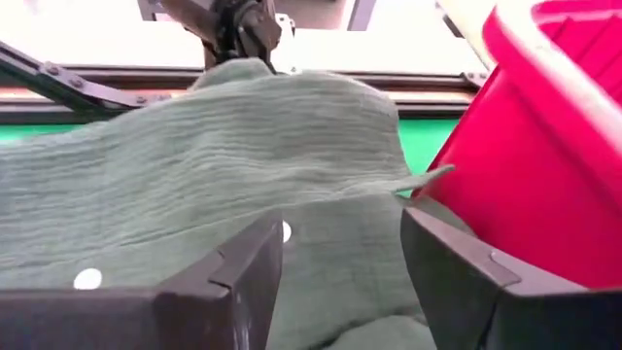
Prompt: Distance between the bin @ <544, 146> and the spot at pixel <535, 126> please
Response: 1.1 cm

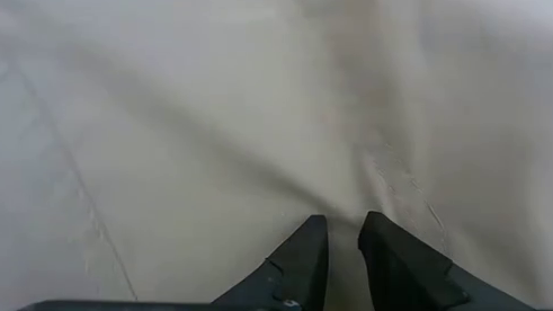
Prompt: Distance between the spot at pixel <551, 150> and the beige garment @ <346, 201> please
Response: 6.3 cm

